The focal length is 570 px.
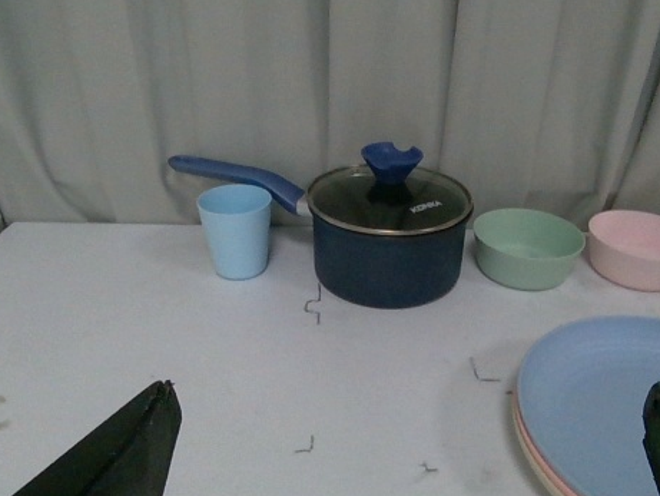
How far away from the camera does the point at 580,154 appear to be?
0.649 meters

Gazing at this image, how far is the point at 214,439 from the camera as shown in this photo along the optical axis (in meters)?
0.425

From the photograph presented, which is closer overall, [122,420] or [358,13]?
[122,420]

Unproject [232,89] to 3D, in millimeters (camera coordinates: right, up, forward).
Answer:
(-102, 166, 609)

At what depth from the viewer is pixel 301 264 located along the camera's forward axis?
64.2 centimetres

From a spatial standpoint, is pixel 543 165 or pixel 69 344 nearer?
pixel 69 344

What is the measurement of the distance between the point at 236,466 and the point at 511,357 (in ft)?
0.839

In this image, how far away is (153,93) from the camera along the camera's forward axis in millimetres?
619

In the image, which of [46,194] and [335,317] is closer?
[335,317]

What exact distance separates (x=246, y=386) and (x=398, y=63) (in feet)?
1.161

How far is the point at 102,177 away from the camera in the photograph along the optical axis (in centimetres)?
67.3

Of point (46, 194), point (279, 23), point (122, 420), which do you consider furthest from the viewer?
point (46, 194)

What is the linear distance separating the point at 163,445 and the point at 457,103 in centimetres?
56.9

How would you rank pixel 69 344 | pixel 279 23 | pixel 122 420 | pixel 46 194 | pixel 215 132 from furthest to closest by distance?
pixel 46 194
pixel 215 132
pixel 279 23
pixel 69 344
pixel 122 420

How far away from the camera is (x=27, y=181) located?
2.257ft

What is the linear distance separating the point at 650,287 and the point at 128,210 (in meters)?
0.603

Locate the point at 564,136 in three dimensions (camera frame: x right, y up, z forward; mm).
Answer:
(263, 124, 634)

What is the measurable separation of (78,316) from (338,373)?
0.267 m

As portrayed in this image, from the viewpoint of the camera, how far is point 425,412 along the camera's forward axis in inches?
17.48

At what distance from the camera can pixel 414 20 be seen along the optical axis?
566 mm

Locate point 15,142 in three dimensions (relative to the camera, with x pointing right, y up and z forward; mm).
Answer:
(-353, 118, 651)

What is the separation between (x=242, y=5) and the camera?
1.844ft

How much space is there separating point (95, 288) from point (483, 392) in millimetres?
403
